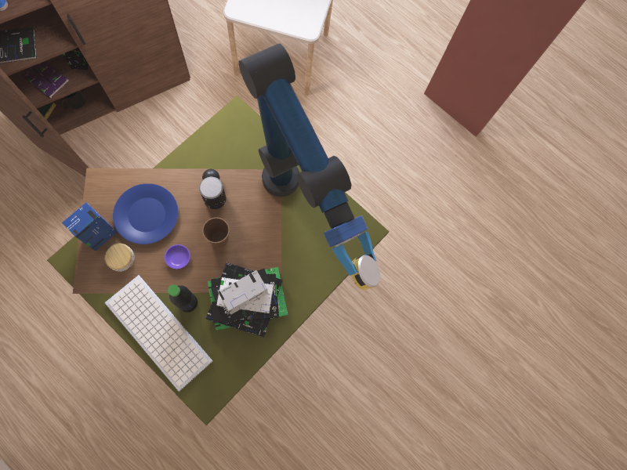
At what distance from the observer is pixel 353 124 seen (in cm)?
266.6

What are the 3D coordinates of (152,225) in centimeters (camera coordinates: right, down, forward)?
(-52.3, -3.2, 167.7)

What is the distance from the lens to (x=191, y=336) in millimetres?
1583

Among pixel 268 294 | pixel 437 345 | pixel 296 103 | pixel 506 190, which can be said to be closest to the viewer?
pixel 296 103

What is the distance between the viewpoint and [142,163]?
253.6 cm

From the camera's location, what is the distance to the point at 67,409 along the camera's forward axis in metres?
2.208

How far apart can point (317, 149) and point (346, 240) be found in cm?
23.6

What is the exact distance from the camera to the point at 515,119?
273.5 cm

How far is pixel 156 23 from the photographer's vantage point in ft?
7.229

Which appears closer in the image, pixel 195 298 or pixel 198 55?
pixel 195 298

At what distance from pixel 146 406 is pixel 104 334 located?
37.2 centimetres

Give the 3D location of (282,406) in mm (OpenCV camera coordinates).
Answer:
(-136, 754, 2265)

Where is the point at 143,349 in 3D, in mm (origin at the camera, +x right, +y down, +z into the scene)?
(-513, 347, 1561)

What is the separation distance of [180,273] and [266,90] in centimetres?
69.6

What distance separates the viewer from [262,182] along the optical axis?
5.622 ft

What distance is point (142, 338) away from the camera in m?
1.565

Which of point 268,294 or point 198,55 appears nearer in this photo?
point 268,294

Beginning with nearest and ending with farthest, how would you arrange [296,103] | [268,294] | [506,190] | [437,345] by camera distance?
[296,103], [268,294], [437,345], [506,190]

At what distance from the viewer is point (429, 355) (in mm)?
2367

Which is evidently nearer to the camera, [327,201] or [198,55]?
[327,201]

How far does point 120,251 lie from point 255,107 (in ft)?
4.259

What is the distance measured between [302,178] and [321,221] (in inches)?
18.24

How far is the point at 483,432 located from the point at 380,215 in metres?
1.093
